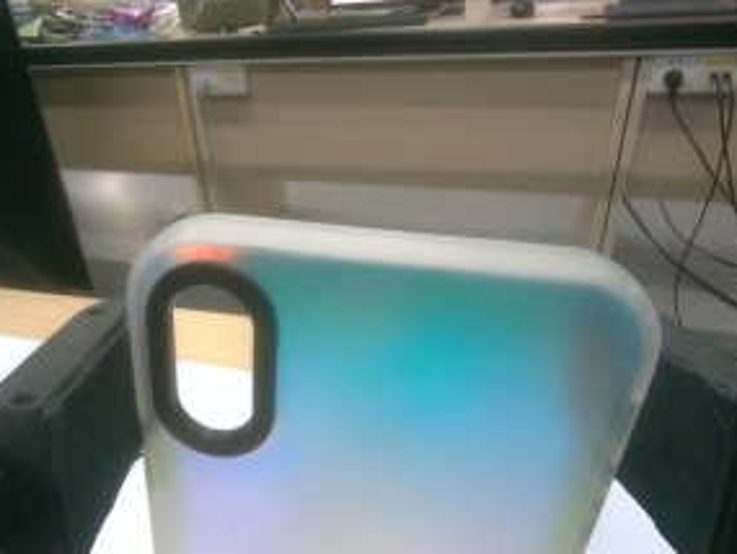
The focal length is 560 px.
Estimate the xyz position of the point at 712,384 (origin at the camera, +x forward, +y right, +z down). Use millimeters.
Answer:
(78, 45, 14)

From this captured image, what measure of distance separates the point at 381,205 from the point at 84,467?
7.435ft

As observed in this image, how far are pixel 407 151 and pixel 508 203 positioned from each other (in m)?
0.848

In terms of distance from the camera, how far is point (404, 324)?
0.236 feet

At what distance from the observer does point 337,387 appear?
0.248 feet

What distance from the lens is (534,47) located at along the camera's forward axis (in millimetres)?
1193

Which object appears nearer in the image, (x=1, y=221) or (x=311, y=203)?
(x=1, y=221)

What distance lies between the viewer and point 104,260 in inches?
78.15

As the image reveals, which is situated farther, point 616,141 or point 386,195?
point 386,195

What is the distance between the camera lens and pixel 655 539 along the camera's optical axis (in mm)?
314

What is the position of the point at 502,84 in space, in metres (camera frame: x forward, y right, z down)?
(1.452, 0.331, -0.483)

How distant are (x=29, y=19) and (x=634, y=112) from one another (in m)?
1.780

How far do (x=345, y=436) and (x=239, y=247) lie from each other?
3.1 centimetres

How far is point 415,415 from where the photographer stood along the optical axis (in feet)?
0.255

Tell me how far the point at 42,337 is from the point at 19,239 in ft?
3.771

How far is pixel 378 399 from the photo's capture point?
0.077 m

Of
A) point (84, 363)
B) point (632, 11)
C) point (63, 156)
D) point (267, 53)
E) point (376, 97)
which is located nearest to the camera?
point (84, 363)

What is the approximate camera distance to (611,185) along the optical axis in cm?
152.2

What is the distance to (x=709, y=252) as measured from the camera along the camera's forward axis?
6.090 ft

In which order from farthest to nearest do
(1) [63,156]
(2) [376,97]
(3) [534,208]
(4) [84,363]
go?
(3) [534,208] > (1) [63,156] > (2) [376,97] > (4) [84,363]

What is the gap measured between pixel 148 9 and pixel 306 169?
75.1 centimetres

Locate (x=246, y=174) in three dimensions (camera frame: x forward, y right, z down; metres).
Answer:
(1.735, -0.383, -0.320)
